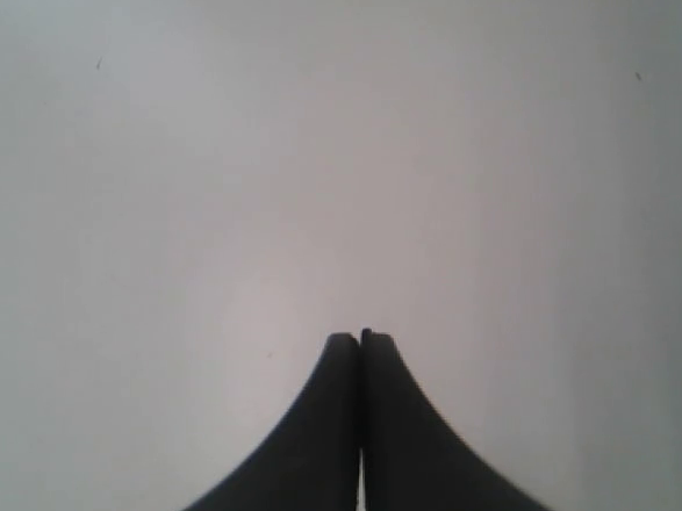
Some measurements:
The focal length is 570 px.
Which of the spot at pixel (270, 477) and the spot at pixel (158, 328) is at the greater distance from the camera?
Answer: My answer is the spot at pixel (158, 328).
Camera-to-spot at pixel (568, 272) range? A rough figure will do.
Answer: The camera is 33 cm from the spot at pixel (568, 272).
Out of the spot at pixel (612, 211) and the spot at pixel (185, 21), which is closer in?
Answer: The spot at pixel (612, 211), I think.
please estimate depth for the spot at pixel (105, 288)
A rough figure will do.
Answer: About 38 cm.
